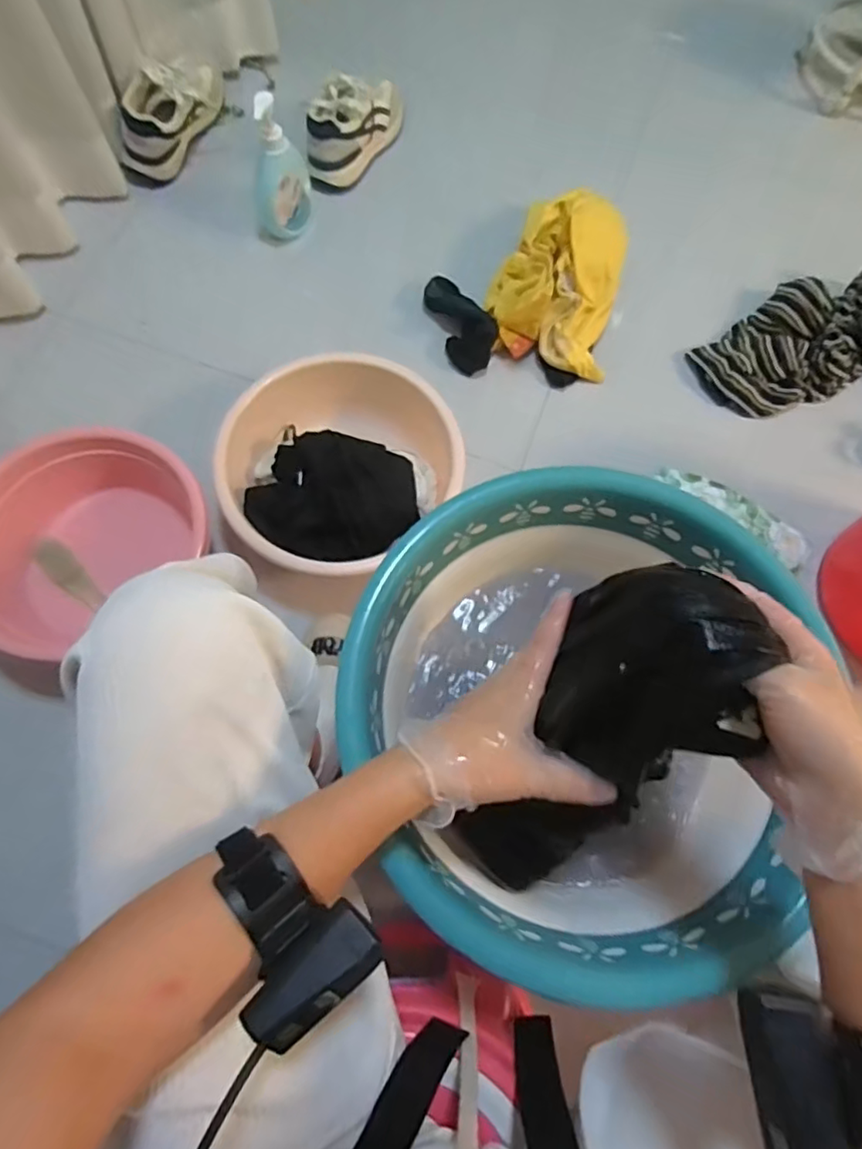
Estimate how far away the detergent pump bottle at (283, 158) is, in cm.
97.2
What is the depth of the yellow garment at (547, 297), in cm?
96.1
